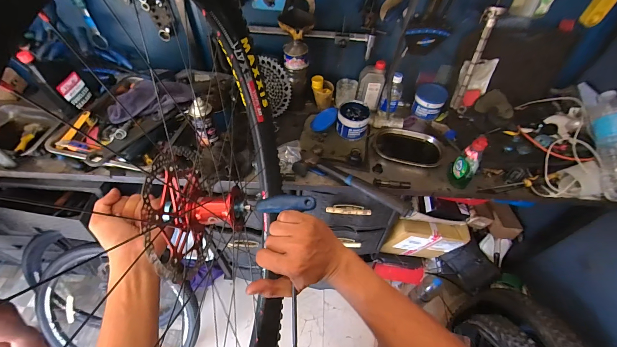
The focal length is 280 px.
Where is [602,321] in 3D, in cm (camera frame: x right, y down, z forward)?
(89.2, 44.8, 84.7)

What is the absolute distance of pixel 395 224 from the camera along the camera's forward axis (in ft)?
3.66

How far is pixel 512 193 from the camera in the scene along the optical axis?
80.6 centimetres

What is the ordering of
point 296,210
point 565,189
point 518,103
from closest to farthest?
point 296,210
point 565,189
point 518,103

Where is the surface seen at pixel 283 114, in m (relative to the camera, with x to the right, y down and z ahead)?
(-0.089, -0.213, 1.005)

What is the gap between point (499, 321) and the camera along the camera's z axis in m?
0.96

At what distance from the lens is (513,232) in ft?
3.85

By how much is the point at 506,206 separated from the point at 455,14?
2.655 ft

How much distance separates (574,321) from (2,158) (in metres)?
1.88

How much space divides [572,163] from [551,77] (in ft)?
0.99

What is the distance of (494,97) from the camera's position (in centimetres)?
92.1

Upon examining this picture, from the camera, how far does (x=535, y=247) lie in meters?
1.09

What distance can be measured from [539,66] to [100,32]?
4.657 ft

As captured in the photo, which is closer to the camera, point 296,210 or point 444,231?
point 296,210

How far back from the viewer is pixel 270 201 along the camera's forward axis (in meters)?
0.41

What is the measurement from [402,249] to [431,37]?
0.86 metres

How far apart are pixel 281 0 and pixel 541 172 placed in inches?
35.31

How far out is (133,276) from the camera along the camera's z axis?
0.36m

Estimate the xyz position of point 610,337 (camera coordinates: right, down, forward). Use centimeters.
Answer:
(89.8, 48.8, 83.2)

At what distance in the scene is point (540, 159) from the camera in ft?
2.66

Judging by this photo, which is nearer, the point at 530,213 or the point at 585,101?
the point at 585,101

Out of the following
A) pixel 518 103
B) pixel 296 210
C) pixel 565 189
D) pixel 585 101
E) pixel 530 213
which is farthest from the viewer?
pixel 530 213

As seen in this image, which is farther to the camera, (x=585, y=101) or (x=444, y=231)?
(x=444, y=231)
